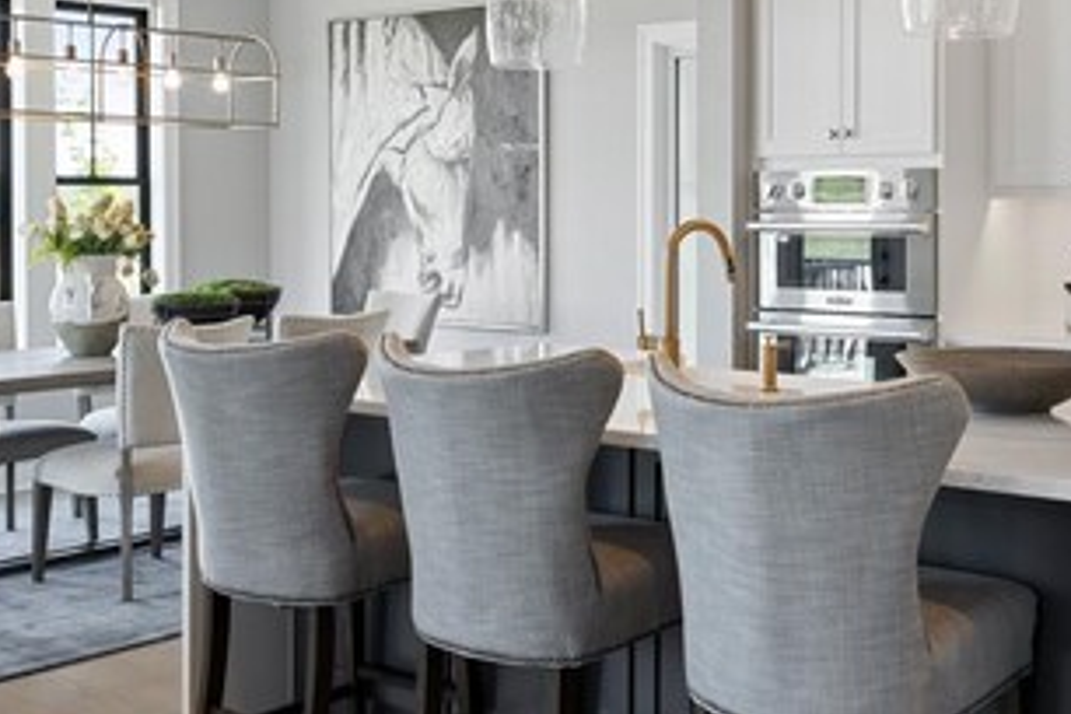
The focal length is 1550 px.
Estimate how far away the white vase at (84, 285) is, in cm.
556.6
